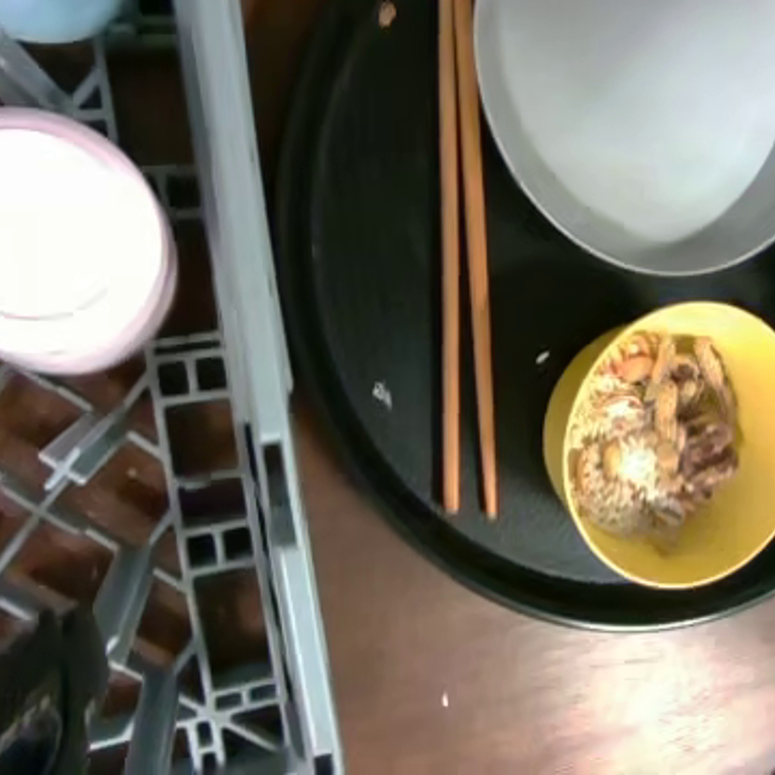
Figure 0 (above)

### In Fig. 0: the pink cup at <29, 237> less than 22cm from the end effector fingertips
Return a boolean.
True

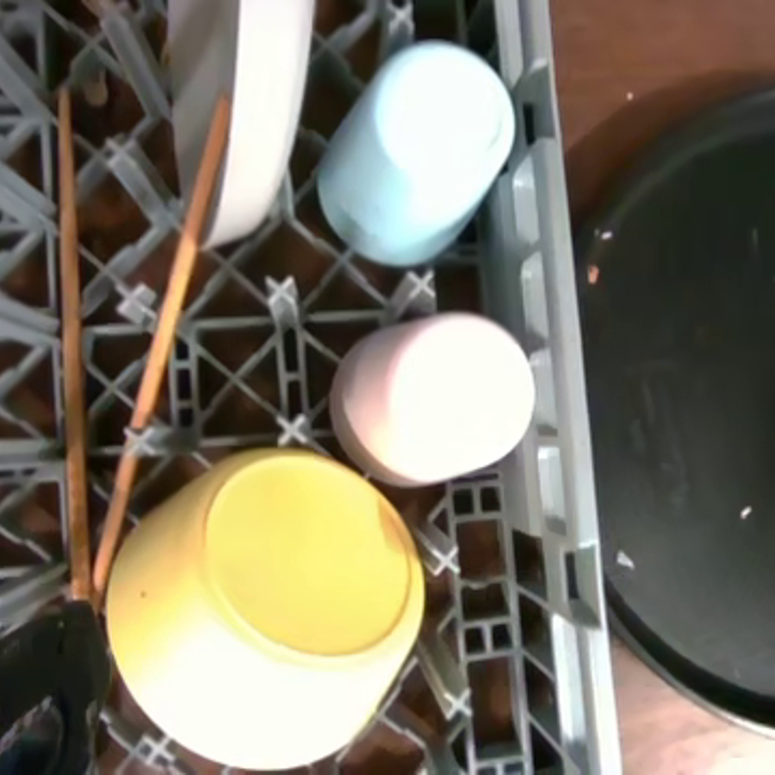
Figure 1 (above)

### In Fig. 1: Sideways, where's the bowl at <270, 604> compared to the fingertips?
I'd say 6.0cm to the left.

